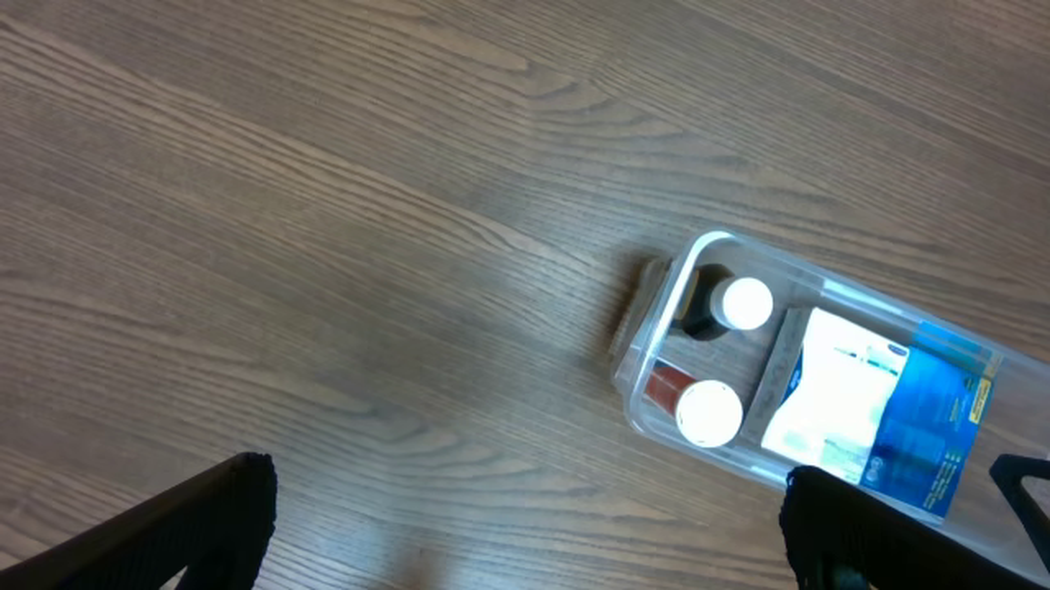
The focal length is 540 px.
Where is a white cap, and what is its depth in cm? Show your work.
Location: (709, 410)
Endpoints: (676, 413), (742, 413)
Apparent size = 742 - 676 = 66 px
True size ≈ 3.5 cm
Depth = focal length * true size / apparent size = 540 * 3.5 / 66 = 28.6 cm
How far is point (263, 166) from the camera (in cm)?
38.4
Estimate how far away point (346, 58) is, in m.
0.387
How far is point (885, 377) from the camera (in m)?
0.381
